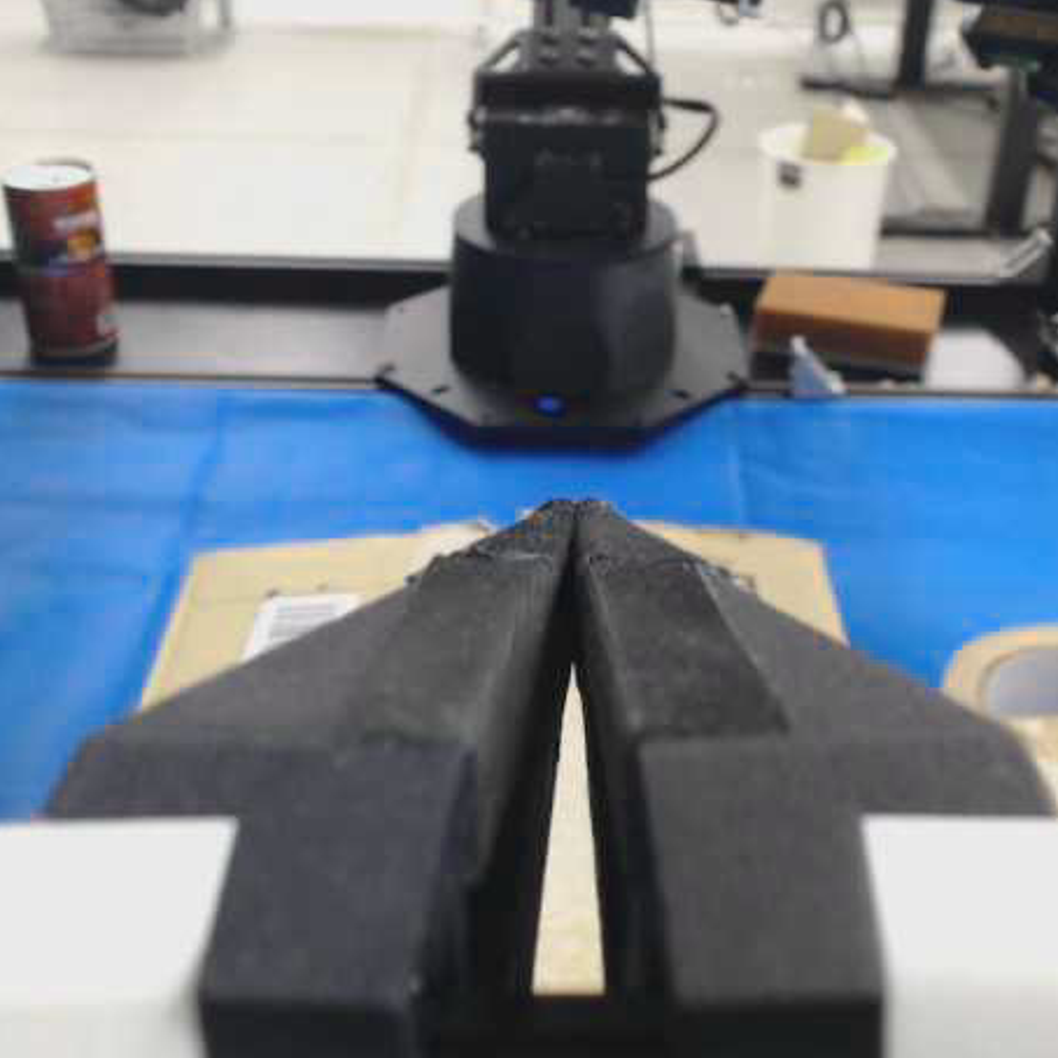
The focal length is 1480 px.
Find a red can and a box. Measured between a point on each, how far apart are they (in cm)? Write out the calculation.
Red can: pixel (59, 255), depth ≈ 81.4 cm
Box: pixel (311, 586), depth ≈ 45.9 cm
Gap across the image ≈ 25.5 cm
Depth gap = 81.4 - 45.9 = 35.5 cm
Total distance = √(gap across the image² + depth gap²) = √(25.5² + 35.5²) = 43.7 cm
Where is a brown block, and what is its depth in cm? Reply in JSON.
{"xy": [847, 318], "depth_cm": 81.3}
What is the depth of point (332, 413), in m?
0.756
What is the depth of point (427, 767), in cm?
7.1
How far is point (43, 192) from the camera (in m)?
0.793
